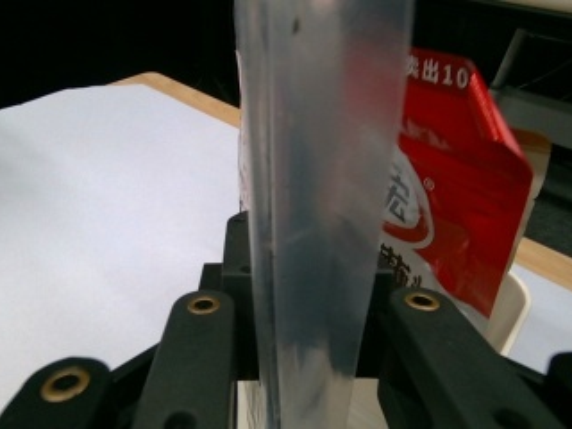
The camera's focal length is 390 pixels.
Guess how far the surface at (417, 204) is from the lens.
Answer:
Roughly 18.2 centimetres from the viewpoint.
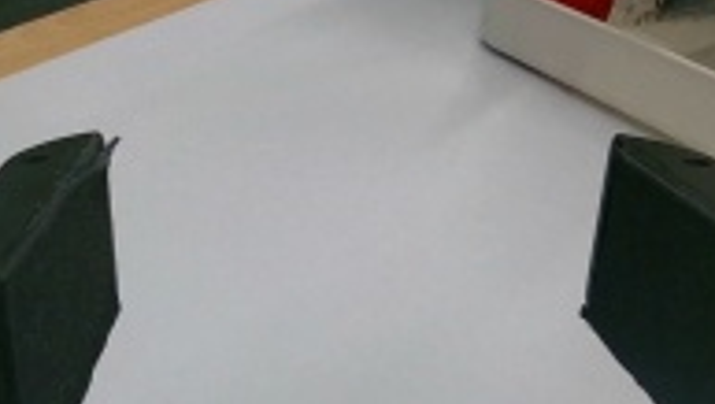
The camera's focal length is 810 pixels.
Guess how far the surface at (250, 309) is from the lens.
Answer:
Roughly 32.9 centimetres from the viewpoint.
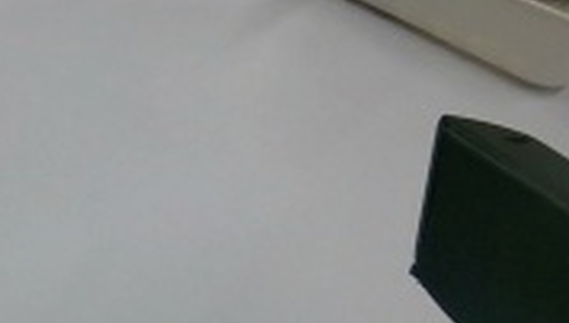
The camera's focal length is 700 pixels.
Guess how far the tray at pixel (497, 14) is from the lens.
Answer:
Roughly 42.6 centimetres from the viewpoint.
